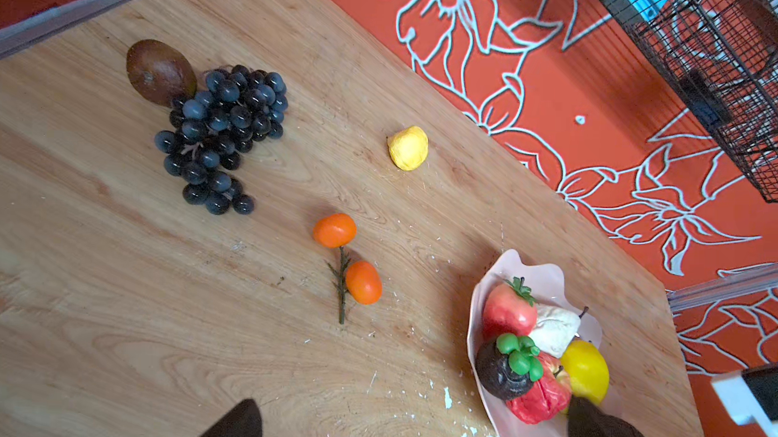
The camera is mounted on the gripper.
Where would you grab the red fruit at pixel column 543, row 402, its right or left side, to pull it out toward the nearest side edge of the image?
1) right 2) left
1
After a quarter turn clockwise of the image, which of the red fruit at pixel column 543, row 402 or the small yellow fruit at pixel column 406, row 143 lies closer to the left edge?
1) the red fruit 2) the small yellow fruit
1
To crop the red fruit at pixel column 543, row 402 out of the photo while keeping the small yellow fruit at pixel column 406, row 143, which edge should you trim from: top or bottom?
1) top 2) bottom
2
To avoid crossing, the arm entering from the image's left edge should take which object, the red fruit at pixel column 543, row 402 or the small yellow fruit at pixel column 406, row 143?
1) the red fruit 2) the small yellow fruit
2
